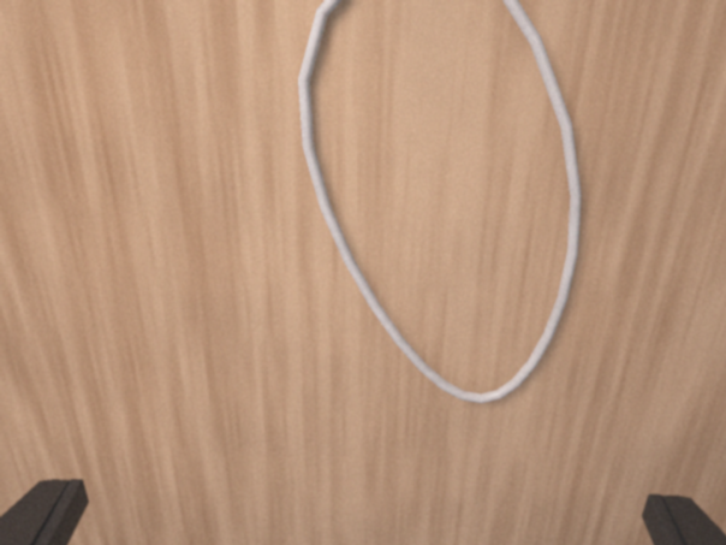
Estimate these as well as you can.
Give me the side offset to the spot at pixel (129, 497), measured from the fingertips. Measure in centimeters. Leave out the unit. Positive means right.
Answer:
-13.3
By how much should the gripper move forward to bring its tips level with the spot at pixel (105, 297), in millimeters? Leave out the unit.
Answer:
158
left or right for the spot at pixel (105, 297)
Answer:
left
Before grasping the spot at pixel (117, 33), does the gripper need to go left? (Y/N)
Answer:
Y
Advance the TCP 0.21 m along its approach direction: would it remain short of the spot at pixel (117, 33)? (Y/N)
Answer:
N
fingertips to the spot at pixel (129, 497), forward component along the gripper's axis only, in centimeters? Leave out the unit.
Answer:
15.6
